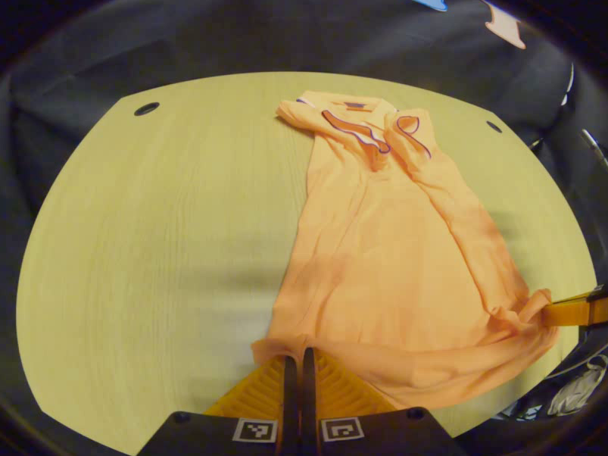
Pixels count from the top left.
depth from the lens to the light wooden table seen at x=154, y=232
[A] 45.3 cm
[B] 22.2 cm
B

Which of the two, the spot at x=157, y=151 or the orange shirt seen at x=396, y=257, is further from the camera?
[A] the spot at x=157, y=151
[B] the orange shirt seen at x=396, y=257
A

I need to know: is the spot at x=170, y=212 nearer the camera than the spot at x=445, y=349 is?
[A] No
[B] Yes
A

